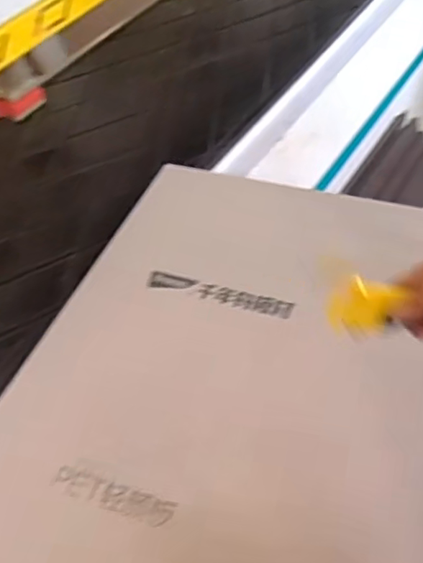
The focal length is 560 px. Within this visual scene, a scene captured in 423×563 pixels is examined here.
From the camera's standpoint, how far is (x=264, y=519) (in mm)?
611

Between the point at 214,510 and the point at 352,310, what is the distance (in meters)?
0.262

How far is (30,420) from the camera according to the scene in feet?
2.465

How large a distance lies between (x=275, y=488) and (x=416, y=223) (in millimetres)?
411

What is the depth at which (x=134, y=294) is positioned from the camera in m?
0.818

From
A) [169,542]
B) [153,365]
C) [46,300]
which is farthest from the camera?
[46,300]

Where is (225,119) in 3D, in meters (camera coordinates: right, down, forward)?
(0.033, -0.313, 1.064)

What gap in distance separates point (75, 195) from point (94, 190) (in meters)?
0.036

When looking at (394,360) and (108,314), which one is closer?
(394,360)

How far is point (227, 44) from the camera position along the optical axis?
48.29 inches

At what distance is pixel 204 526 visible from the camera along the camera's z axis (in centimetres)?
62.6

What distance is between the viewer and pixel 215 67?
3.952 ft

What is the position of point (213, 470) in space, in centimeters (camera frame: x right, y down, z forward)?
(1.0, 20.5, 64.9)

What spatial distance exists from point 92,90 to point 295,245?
22.25 inches

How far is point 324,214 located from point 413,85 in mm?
882

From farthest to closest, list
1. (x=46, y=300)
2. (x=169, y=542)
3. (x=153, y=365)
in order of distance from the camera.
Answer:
1. (x=46, y=300)
2. (x=153, y=365)
3. (x=169, y=542)

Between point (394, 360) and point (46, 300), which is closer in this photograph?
point (394, 360)

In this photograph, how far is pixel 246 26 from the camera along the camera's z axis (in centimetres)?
122.7

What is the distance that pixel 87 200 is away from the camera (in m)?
1.137

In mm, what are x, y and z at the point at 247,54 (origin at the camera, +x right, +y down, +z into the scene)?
(84, -509, 1218)

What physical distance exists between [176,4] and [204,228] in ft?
2.332

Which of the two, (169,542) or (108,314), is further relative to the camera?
(108,314)

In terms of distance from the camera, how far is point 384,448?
60.7cm
